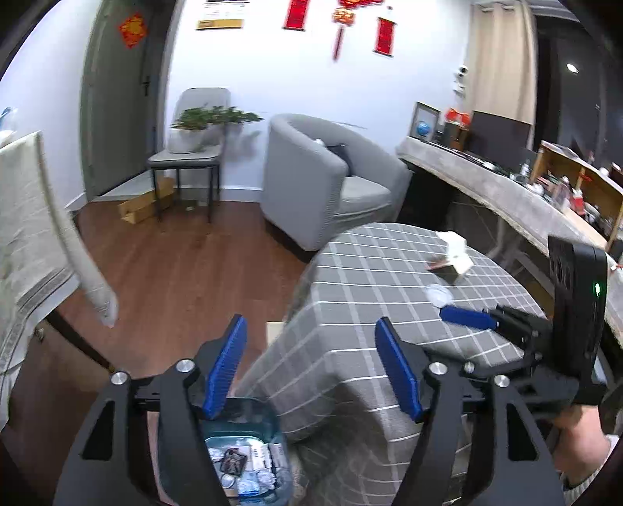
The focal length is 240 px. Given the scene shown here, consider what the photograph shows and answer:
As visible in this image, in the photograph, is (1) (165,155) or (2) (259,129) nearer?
(1) (165,155)

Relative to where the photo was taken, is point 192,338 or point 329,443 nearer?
point 329,443

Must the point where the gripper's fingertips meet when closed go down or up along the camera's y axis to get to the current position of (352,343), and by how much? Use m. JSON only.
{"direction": "down", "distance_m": 0.051}

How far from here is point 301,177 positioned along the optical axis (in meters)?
1.000

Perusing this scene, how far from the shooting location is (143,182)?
1.760 metres

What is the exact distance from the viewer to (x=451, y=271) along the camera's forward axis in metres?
0.348

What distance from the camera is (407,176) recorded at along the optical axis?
1.485 m

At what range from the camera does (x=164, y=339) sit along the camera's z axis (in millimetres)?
699

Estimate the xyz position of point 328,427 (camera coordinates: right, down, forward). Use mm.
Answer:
(25, 234, 270)

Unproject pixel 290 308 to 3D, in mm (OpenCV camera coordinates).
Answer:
(-41, 107, 500)

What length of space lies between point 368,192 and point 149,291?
1.144m

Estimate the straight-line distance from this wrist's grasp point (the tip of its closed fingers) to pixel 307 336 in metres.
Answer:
0.134

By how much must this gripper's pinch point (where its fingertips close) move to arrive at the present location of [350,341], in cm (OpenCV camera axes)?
(4.1, 4.9, 9.7)

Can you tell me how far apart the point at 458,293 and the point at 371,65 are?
1671 mm

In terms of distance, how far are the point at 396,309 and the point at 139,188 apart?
7.209 feet

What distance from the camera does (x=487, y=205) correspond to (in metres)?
0.915

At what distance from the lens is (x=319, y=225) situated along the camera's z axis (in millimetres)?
1033

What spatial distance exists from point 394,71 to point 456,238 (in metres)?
1.635

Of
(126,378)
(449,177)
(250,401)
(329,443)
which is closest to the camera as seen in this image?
(126,378)

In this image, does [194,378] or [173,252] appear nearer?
[194,378]

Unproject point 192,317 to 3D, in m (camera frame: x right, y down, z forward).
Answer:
(-0.446, 0.226, 0.809)

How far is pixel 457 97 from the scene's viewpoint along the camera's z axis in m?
1.372

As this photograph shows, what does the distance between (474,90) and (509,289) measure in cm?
190.1

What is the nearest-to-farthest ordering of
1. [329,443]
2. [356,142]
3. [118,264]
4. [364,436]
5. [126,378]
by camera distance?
[126,378] < [364,436] < [329,443] < [118,264] < [356,142]

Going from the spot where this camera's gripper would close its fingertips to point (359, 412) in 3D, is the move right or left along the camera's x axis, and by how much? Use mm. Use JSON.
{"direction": "right", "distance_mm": 46}

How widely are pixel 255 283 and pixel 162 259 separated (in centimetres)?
50.2

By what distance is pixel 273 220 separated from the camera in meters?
1.252
